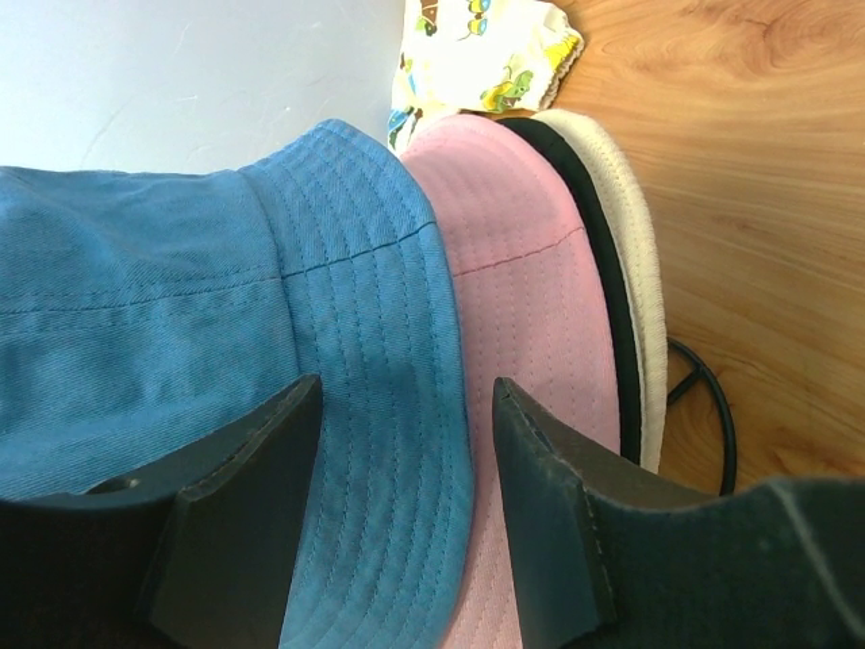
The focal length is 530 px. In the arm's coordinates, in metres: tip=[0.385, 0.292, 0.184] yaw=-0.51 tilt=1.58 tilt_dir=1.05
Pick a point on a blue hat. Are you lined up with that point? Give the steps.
Blue hat: pixel (166, 298)
Going straight down, the gripper lands at: (432, 398)
Offset right in the picture ≈ -0.016 m
Offset up in the picture ≈ 0.017 m
Picture right, in the arm's axes = (cos(yaw), sin(yaw)) = (cos(-0.51), sin(-0.51)) = (0.873, -0.488)
Picture up, in the arm's axes = (-sin(yaw), cos(yaw)) = (0.488, 0.873)
Move = offset right × picture right + offset up × picture up = -0.016 × (0.873, -0.488) + 0.017 × (0.488, 0.873) = (-0.006, 0.023) m
Goal = tip + move = (0.385, 0.292) + (-0.006, 0.023) = (0.379, 0.315) m
Distance to move = √((-0.006)² + 0.023²) = 0.024 m
Lined up (within 0.02 m)? 0.024 ≥ 0.02, so no
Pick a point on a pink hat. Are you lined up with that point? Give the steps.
Pink hat: pixel (527, 283)
Going straight down, the gripper lands at: (432, 398)
Offset right in the picture ≈ 0.026 m
Offset up in the picture ≈ 0.036 m
Picture right, in the arm's axes = (cos(yaw), sin(yaw)) = (cos(-0.51), sin(-0.51)) = (0.873, -0.488)
Picture up, in the arm's axes = (-sin(yaw), cos(yaw)) = (0.488, 0.873)
Move = offset right × picture right + offset up × picture up = 0.026 × (0.873, -0.488) + 0.036 × (0.488, 0.873) = (0.040, 0.019) m
Goal = tip + move = (0.385, 0.292) + (0.040, 0.019) = (0.425, 0.311) m
Distance to move = √(0.040² + 0.019²) = 0.044 m
Lined up (within 0.02 m)? 0.044 ≥ 0.02, so no
